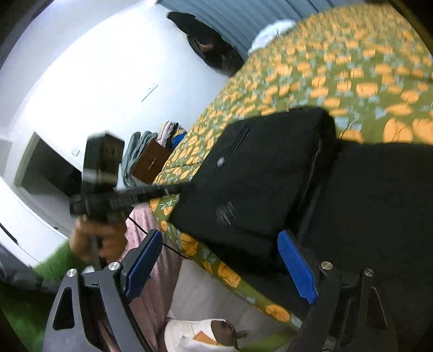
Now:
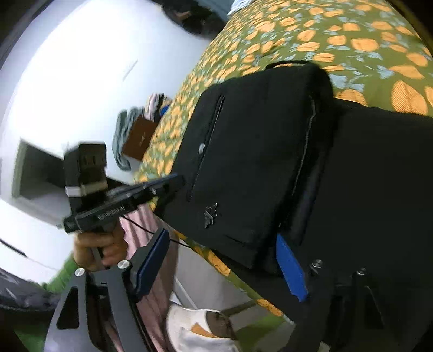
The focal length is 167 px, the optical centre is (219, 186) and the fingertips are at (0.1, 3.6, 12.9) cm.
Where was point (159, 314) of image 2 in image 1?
[156, 324]
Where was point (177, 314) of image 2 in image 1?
[177, 325]
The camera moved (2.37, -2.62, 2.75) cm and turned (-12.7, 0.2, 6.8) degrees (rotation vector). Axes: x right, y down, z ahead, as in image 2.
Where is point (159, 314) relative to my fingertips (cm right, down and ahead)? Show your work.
In image 1: (156, 324)
Lens distortion: too large to triangulate
Depth ≈ 21.6 cm
Right of the camera ≈ -10.6 cm
Down from the camera ≈ 22.7 cm
Offset = (right, down, depth) - fingertips = (-10.6, 22.7, 21.6) - (0.1, 3.6, 12.9) = (-10.7, 19.1, 8.7) cm
Would the fingertips close on that exact spot? no
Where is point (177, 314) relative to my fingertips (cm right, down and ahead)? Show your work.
In image 1: (177, 325)
Lens distortion: too large to triangulate
Depth ≈ 19.9 cm
Right of the camera ≈ -6.6 cm
Down from the camera ≈ 20.2 cm
Offset = (right, down, depth) - fingertips = (-6.6, 20.2, 19.9) - (0.1, 3.6, 12.9) = (-6.7, 16.6, 7.0) cm
Would the fingertips close on that exact spot? no
